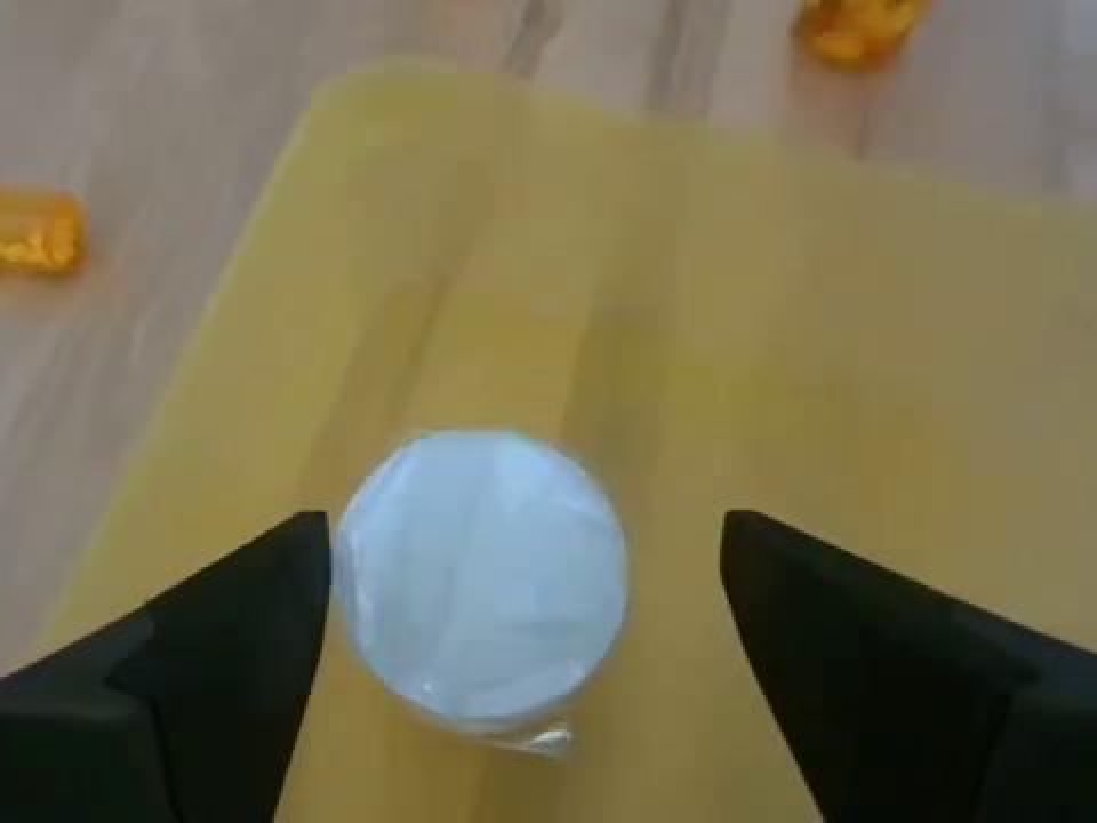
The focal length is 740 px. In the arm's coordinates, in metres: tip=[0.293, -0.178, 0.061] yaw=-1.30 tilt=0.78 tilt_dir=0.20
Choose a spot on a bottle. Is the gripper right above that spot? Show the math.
Bottle: at (481, 581)
Going straight down, the gripper lands at: (526, 557)
Gap right in the picture ≈ -0.007 m
Gap up in the picture ≈ -0.003 m
Picture right, in the arm's axes = (cos(yaw), sin(yaw)) = (cos(-1.30), sin(-1.30)) = (0.267, -0.964)
Picture up, in the arm's axes = (-sin(yaw), cos(yaw)) = (0.964, 0.267)
Move = gap right × picture right + gap up × picture up = -0.007 × (0.267, -0.964) + (-0.003) × (0.964, 0.267) = (-0.005, 0.006) m
New position = tip + move = (0.293, -0.178) + (-0.005, 0.006) = (0.288, -0.172) m
Distance to move = √((-0.005)² + 0.006²) = 0.008 m
Lined up (within 0.02 m)? 0.008 < 0.02, so yes
